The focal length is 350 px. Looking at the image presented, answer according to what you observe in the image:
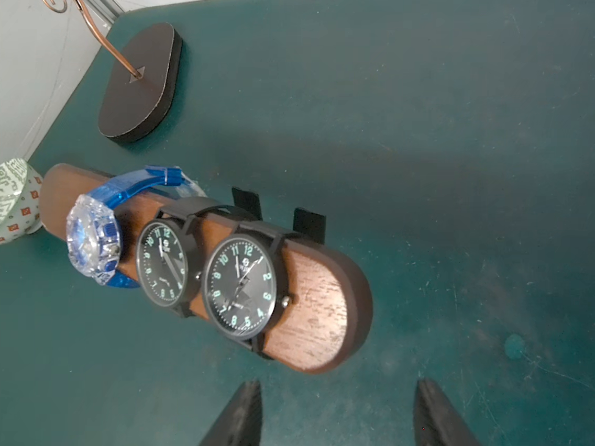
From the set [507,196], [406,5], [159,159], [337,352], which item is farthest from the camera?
[159,159]

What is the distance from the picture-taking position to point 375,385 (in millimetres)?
264

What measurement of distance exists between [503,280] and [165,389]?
0.995ft

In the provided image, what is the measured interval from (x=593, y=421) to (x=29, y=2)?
0.888 meters

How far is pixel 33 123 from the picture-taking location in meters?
0.663

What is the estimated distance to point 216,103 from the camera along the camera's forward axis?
0.486 metres

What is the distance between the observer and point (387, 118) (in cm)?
34.9

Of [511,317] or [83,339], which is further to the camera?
[83,339]

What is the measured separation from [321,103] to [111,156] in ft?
1.092

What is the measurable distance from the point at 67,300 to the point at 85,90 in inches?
15.48

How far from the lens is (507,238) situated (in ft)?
0.845

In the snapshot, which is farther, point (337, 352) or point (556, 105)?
point (556, 105)

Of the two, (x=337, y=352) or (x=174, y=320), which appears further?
(x=174, y=320)

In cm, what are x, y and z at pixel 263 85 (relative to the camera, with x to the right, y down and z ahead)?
(-4.2, -16.9, 45.6)

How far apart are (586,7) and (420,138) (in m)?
0.195

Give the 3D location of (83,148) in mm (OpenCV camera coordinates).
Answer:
(-334, -112, 585)

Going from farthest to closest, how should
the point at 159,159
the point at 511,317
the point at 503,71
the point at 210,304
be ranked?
1. the point at 159,159
2. the point at 503,71
3. the point at 511,317
4. the point at 210,304

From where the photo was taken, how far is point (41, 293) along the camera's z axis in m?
0.480

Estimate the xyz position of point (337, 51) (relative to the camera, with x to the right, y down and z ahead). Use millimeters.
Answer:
(51, -199, 421)

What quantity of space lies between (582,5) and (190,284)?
0.409m

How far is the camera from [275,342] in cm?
15.1

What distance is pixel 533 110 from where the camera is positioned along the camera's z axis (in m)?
0.283

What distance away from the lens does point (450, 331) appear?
25.3 centimetres
